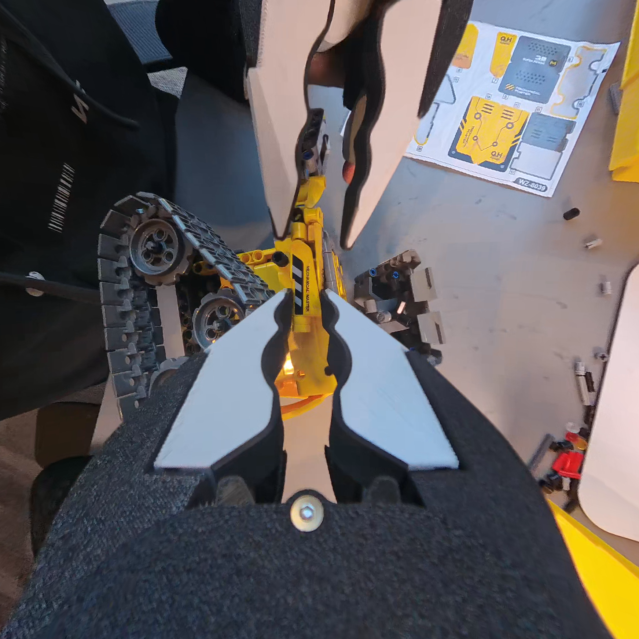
> Report the depth value at the track at (138, 293).
0.163 m
> From this vantage point, how far off is the sticker sheet at (503, 122)?
0.263 m
> From the camera, how far is the spot at pixel (161, 331)?
0.171 m
> Estimate the depth separation of the spot at pixel (106, 267) relative to the spot at pixel (553, 527).
0.097 m
> i need the depth for the spot at pixel (554, 129)
0.256 m
> Let me check the distance from the spot at pixel (553, 527) to the spot at pixel (161, 331).
0.182 m
> closer to camera: the spot at pixel (64, 171) or the spot at pixel (68, 417)?
the spot at pixel (64, 171)
> How far off is the spot at pixel (504, 381) from whoever took this picture?
0.258 m
